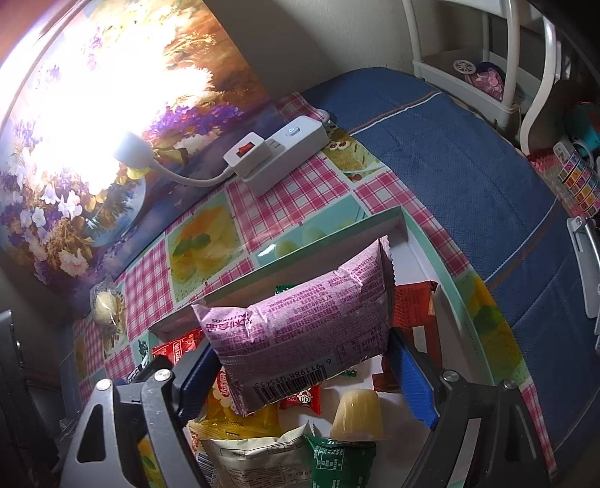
**I need to know: is the jelly cup near x=359, y=413 over 0.2m from the camera? True or false?**
false

**What's the depth of the box near x=464, y=311 in this frame, in m?**
0.125m

**Of the pink packet near x=300, y=327 and the point at x=130, y=277, which is a longer way from the camera?**
the point at x=130, y=277

**What's nearer the camera in this picture, the point at x=271, y=71 or the point at x=333, y=326?**
the point at x=333, y=326

**how far away is the point at x=228, y=231 from the camera in this shot
Use m.**
0.256m

**Tell me how far into the scene the point at x=235, y=375 sits, measured from the camera. Use m.**
0.083m

**How far does the camera sit from the point at x=346, y=360, in m?**
0.095m

